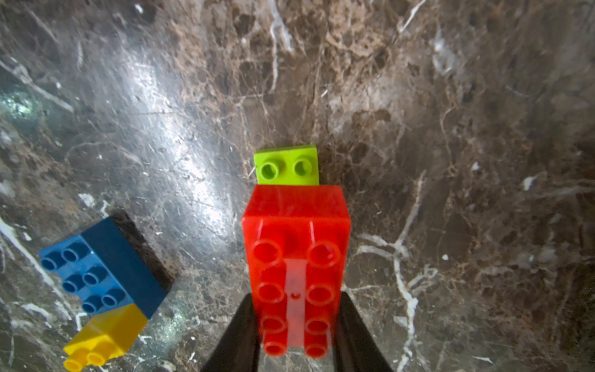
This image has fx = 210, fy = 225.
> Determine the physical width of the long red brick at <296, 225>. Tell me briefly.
Something like 3.2 cm.
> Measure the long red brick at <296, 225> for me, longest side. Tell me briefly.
6.4 cm end to end.
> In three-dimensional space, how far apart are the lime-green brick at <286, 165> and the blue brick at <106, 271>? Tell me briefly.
I get 12.0 cm.
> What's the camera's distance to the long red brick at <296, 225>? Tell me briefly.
Close to 6.3 cm.
